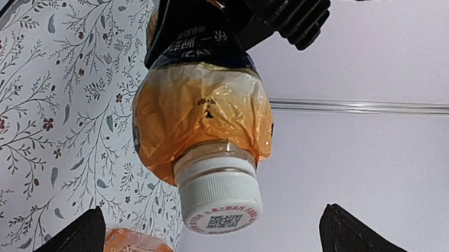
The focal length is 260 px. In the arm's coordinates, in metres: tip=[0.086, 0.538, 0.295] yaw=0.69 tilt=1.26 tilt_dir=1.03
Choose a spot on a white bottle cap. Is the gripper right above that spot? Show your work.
White bottle cap: at (219, 196)
Spot straight below the gripper: (212, 224)
Offset right in the picture ~ -0.011 m (measured parallel to the ground, though from here the point appears right of the landing spot)
Offset up in the picture ~ 0.021 m
Picture right, in the arm's axes = (cos(yaw), sin(yaw)) = (cos(0.69), sin(0.69)) = (0.771, 0.637)
Picture up, in the arm's axes = (-sin(yaw), cos(yaw)) = (-0.637, 0.771)
Move = offset right * picture right + offset up * picture up = -0.011 * (0.771, 0.637) + 0.021 * (-0.637, 0.771) = (-0.022, 0.009) m
Target = tip + move = (0.086, 0.538) + (-0.022, 0.009) = (0.064, 0.547) m
Length of the move = sqrt((-0.022)**2 + 0.009**2) = 0.024 m
Lined up (within 0.02 m)? 0.024 >= 0.02, so no
